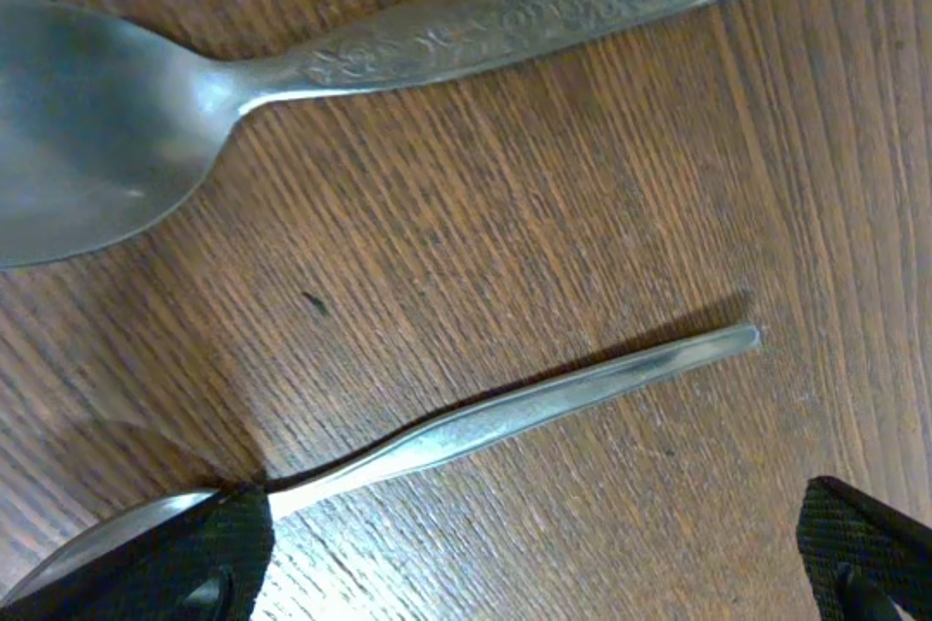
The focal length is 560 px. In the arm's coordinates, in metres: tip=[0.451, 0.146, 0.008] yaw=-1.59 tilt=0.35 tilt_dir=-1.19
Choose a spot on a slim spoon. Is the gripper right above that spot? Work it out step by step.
Slim spoon: pixel (537, 406)
Where the gripper would land: (504, 451)
Error right in the image ~ 0.007 m
Error up in the image ~ 0.009 m
Image right, in the arm's axes = (cos(yaw), sin(yaw)) = (cos(-1.59), sin(-1.59)) = (-0.019, -1.000)
Image up, in the arm's axes = (-sin(yaw), cos(yaw)) = (1.000, -0.019)
Move = error right * image right + error up * image up = 0.007 * (-0.019, -1.000) + 0.009 * (1.000, -0.019) = (0.009, -0.007) m
Goal = tip + move = (0.451, 0.146) + (0.009, -0.007) = (0.460, 0.139) m
Length of the move = sqrt(0.009**2 + (-0.007)**2) = 0.011 m
Lined up (within 0.02 m)? 0.011 < 0.02, so yes
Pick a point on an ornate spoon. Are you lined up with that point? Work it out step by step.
Ornate spoon: pixel (104, 128)
Where the gripper would land: (504, 451)
Error right in the image ~ -0.053 m
Error up in the image ~ 0.061 m
Image right, in the arm's axes = (cos(yaw), sin(yaw)) = (cos(-1.59), sin(-1.59)) = (-0.019, -1.000)
Image up, in the arm's axes = (-sin(yaw), cos(yaw)) = (1.000, -0.019)
Move = error right * image right + error up * image up = -0.053 * (-0.019, -1.000) + 0.061 * (1.000, -0.019) = (0.062, 0.052) m
Goal = tip + move = (0.451, 0.146) + (0.062, 0.052) = (0.513, 0.198) m
Length of the move = sqrt(0.062**2 + 0.052**2) = 0.081 m
Lined up (within 0.02 m)? 0.081 >= 0.02, so no
